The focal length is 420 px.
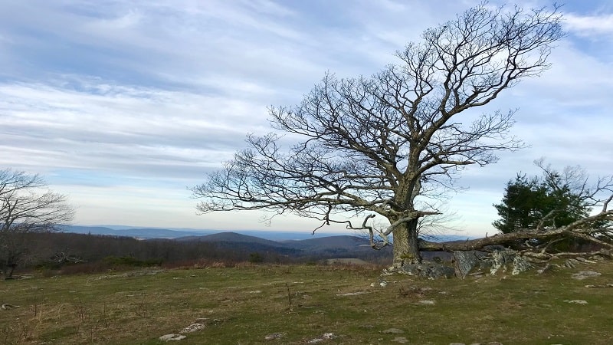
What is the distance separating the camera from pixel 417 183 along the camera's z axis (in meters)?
18.6

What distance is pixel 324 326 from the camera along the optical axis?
8.83 meters

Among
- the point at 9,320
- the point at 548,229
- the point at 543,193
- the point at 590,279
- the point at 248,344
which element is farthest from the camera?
the point at 543,193

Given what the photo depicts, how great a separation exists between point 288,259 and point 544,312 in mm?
55033

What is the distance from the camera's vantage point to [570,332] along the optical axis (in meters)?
8.06

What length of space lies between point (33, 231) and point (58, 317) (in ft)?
106

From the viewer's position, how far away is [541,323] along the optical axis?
8742 mm

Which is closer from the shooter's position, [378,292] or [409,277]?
[378,292]

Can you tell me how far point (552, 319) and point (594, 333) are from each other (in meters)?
1.18

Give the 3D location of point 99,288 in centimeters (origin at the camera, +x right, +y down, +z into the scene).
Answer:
(-897, 502, 1838)

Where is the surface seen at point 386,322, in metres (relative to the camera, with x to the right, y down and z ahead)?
(1.71, 3.20, 9.09)

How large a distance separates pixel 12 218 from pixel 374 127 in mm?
33100

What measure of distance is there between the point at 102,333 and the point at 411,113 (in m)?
13.3

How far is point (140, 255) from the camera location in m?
76.9

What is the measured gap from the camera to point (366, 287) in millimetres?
13852

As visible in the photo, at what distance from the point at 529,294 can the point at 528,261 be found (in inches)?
181

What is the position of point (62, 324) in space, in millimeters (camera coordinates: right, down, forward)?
(-5997, 3737, 10438)

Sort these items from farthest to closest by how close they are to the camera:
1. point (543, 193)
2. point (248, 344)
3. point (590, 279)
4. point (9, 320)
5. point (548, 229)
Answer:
1. point (543, 193)
2. point (548, 229)
3. point (590, 279)
4. point (9, 320)
5. point (248, 344)

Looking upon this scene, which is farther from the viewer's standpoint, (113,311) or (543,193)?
(543,193)

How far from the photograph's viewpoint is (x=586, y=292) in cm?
1167

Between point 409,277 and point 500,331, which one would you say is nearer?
point 500,331

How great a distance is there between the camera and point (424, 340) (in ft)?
25.2

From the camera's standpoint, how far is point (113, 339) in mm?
8711
